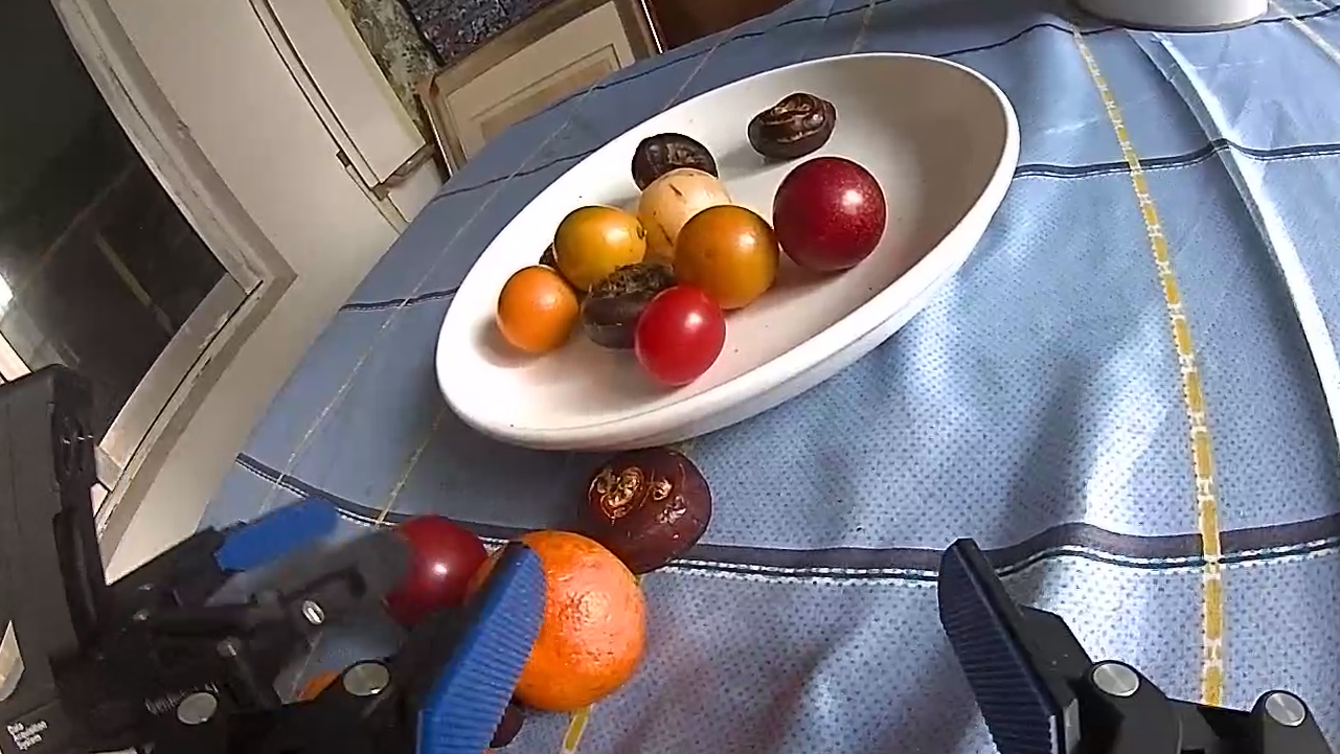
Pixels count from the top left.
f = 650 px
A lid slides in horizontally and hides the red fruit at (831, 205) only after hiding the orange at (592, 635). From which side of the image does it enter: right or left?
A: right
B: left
B
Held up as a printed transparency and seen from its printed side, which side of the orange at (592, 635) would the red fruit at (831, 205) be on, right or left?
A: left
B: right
B
